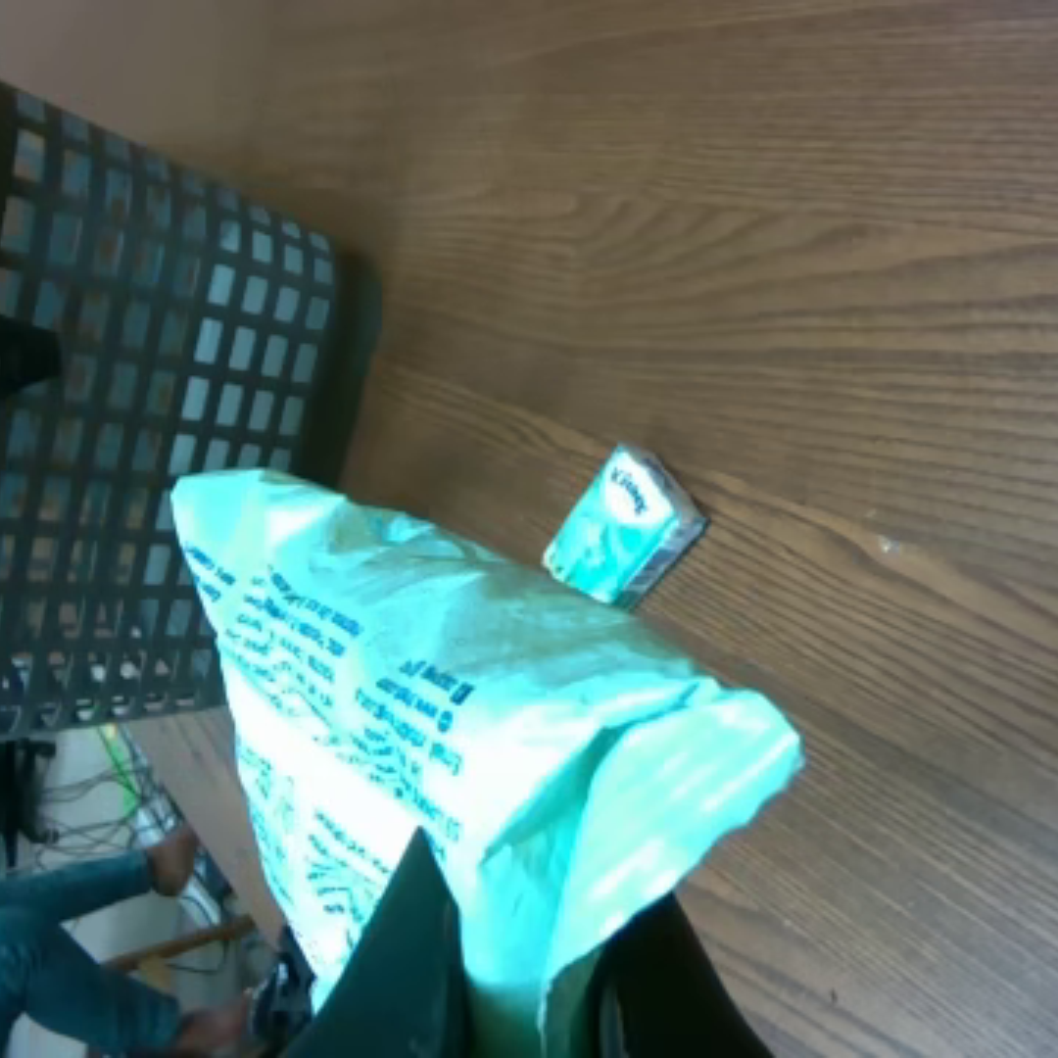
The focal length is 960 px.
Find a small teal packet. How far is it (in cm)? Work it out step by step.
Position in the image: (633, 527)
Opposite edges: (579, 498), (668, 565)
Size in pixels = sqrt((668 - 579)**2 + (565 - 498)**2) = 111 px
Physical size ~ 5.5 cm
Distance = focal length * physical size / size in pixels = 960 * 5.5 / 111 = 47.6 cm
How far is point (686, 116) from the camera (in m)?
0.476
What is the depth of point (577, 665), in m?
0.088
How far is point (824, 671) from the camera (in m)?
0.387
